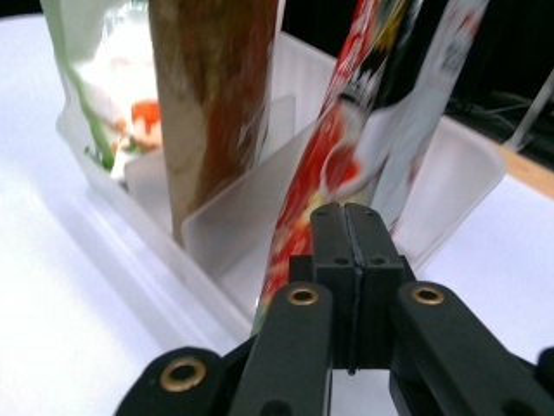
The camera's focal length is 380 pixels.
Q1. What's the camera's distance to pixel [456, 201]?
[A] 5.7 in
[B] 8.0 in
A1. B

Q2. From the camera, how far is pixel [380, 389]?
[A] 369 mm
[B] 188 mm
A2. B

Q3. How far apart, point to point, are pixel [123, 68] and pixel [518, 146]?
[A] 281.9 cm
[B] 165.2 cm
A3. B

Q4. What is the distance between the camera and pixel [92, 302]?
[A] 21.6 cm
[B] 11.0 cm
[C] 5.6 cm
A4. A

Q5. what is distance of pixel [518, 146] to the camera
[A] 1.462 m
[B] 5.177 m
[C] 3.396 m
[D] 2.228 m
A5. A

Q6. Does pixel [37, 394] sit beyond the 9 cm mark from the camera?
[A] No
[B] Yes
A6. B

